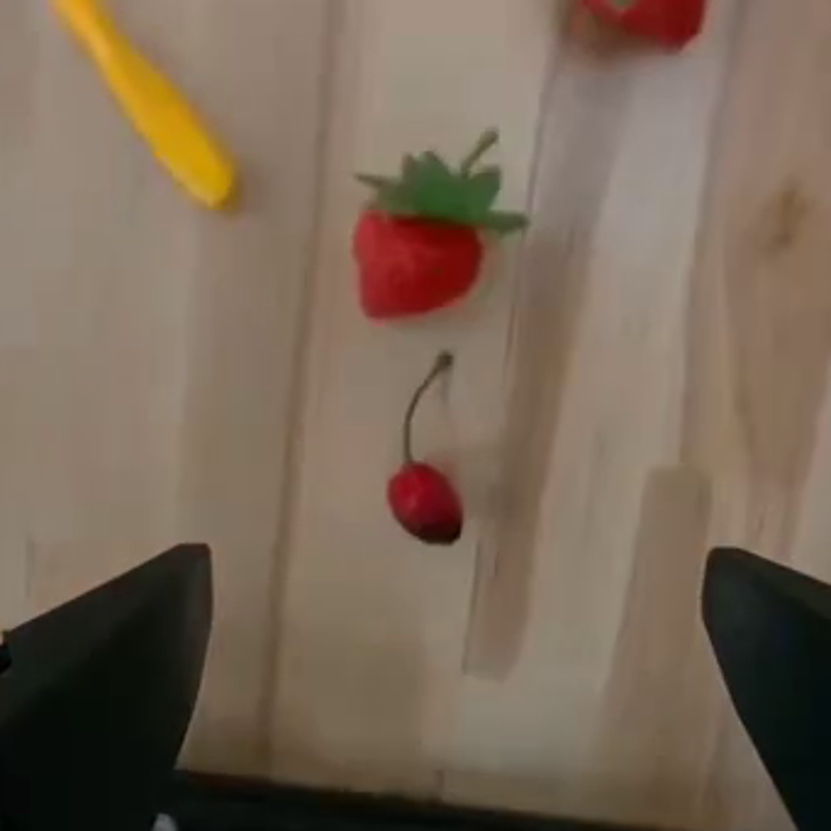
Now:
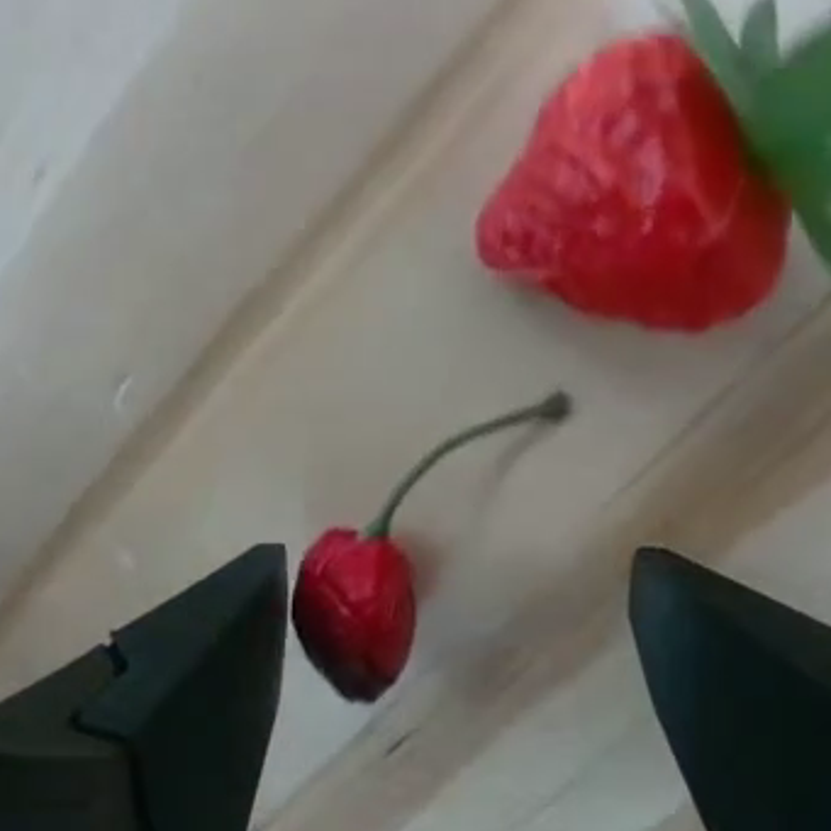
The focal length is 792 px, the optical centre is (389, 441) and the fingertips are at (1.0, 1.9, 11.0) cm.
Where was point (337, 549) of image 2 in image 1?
[395, 483]
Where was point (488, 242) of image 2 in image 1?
[366, 312]
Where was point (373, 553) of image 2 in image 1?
[411, 465]
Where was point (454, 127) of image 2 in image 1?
[326, 277]
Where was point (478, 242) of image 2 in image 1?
[363, 315]
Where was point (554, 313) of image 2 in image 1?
[414, 321]
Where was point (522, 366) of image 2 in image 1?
[418, 352]
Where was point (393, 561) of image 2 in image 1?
[425, 472]
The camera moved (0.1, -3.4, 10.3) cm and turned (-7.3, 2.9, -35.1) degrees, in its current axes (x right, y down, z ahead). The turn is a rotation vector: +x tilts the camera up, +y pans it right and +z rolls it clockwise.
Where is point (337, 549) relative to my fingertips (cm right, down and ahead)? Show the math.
Same point in image 1: (395, 483)
Lens distortion: small
Corrected for the turn = (395, 483) rotated by (7.3, -2.9, 35.1) degrees = (362, 372)
Parallax in y = 372 - 549 = -177 px
Pixels from centre = 372 - 441 = -69 px
Depth = (focal length * move down - pixels from centre * move ahead) / parallax = (792 * (-3.4) - (-69) * 10.3) / (-177) = (-2692.8 - (-710.7)) / (-177) = -1982.1 / (-177) = 11.2 cm
Right of the camera = (x - centre x) * depth / focal length = (337 - 389) * 11.2 / 792 = -0.7 cm
Down from the camera = (y - centre y) * depth / focal length = (549 - 441) * 11.2 / 792 = 1.5 cm
Offset = (right, down, depth) - fingertips = (-0.7, 1.5, 11.2) - (1.0, 1.9, 11.0) = (-1.7, -0.4, 0.2) cm
Between the fingers? yes
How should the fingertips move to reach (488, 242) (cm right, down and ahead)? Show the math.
Same point in image 1: (366, 312)
Lens distortion: small
Corrected for the turn = (366, 312) rotated by (7.3, -2.9, 35.1) degrees = (438, 210)
Parallax in x = 438 - 488 = -50 px
Pixels from centre = 438 - 389 = 49 px
Depth = (focal length * move right - pixels from centre * move ahead) / parallax = (792 * 0.1 - 49 * 10.3) / (-50) = (79.2 - 504.7) / (-50) = -425.5 / (-50) = 8.5 cm
Right of the camera = (x - centre x) * depth / focal length = (488 - 389) * 8.5 / 792 = 1.1 cm
Down from the camera = (y - centre y) * depth / focal length = (242 - 441) * 8.5 / 792 = -2.1 cm
Offset = (right, down, depth) - fingertips = (1.1, -2.1, 8.5) - (1.0, 1.9, 11.0) = (0.1, -4.0, -2.5) cm
Between the fingers? no
